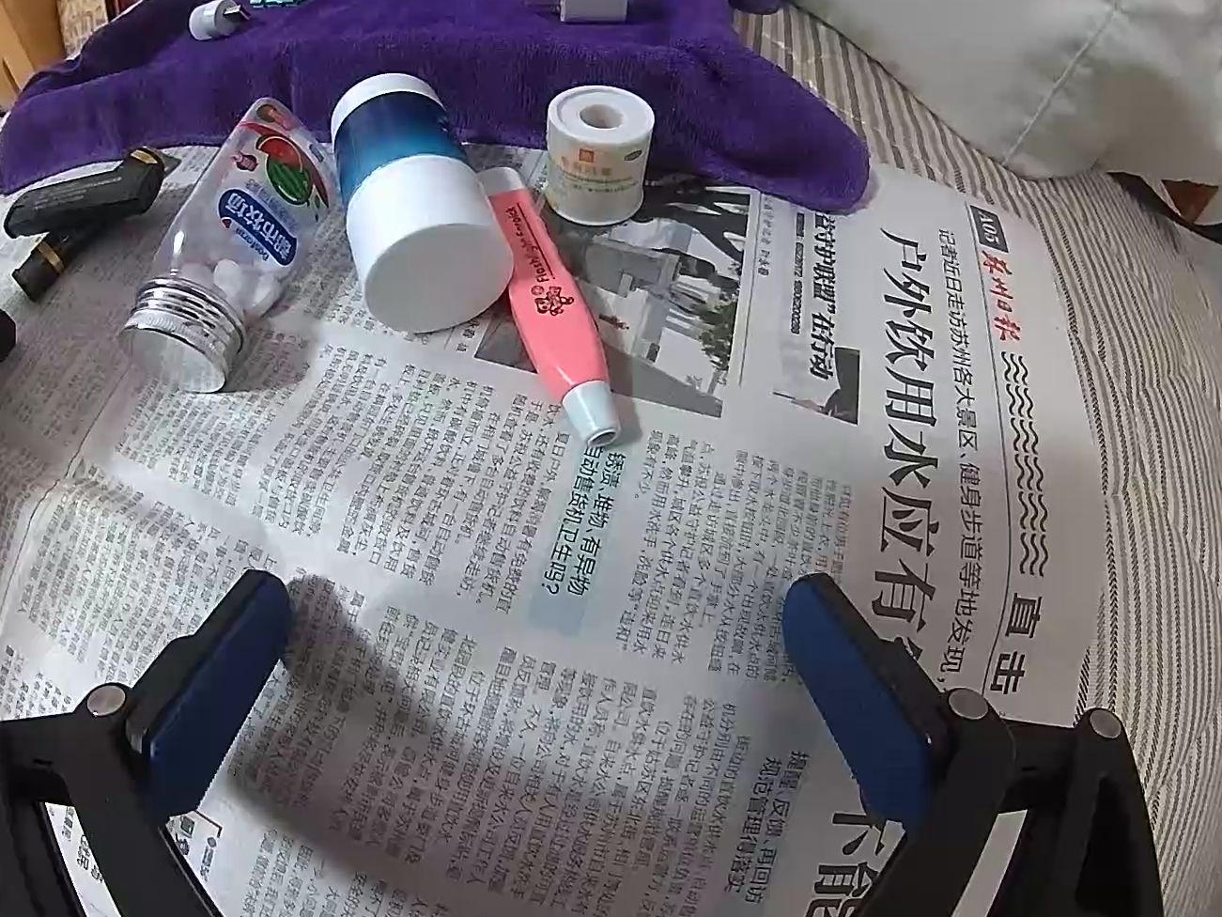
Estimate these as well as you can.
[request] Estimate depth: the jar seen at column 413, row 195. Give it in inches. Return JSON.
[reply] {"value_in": 4.6}
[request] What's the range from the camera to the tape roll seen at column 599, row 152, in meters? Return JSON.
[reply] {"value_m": 0.135}
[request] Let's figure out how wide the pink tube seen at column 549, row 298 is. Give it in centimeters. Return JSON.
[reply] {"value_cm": 1.7}
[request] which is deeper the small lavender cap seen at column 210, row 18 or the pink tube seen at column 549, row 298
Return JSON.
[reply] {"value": "small lavender cap"}
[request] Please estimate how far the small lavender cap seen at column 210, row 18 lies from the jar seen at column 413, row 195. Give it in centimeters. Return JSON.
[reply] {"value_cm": 24.5}
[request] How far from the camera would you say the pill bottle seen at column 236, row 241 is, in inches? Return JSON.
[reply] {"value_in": 5.0}
